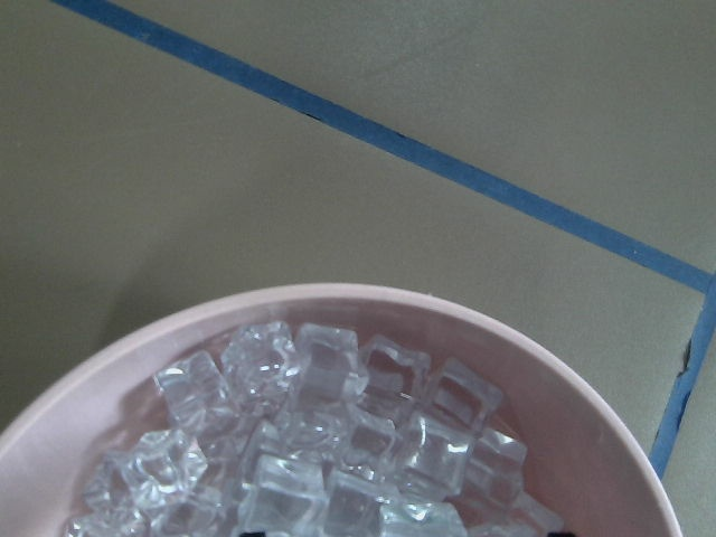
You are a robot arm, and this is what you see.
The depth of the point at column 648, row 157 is 24.8 cm.
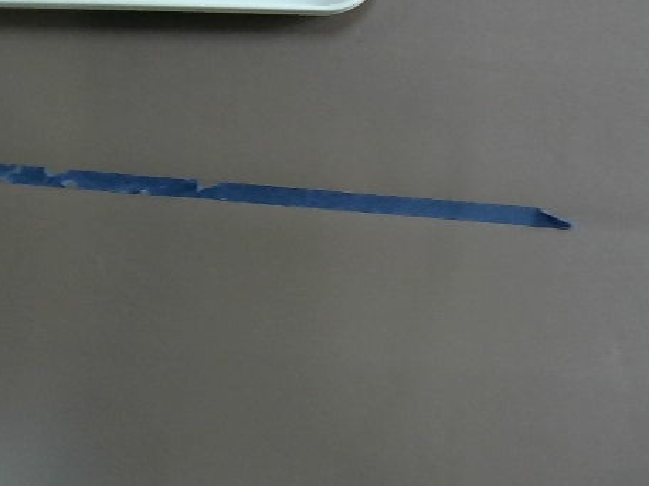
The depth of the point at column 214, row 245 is 34.5 cm.
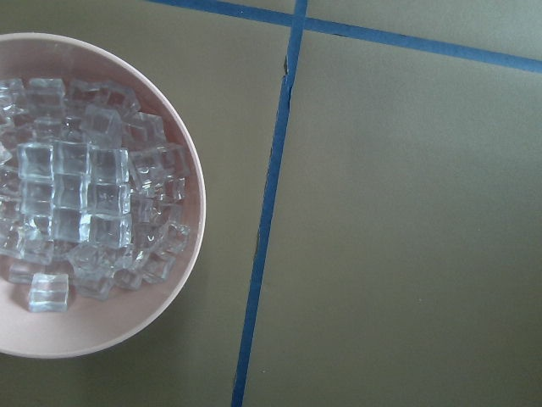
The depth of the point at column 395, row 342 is 36.2 cm.
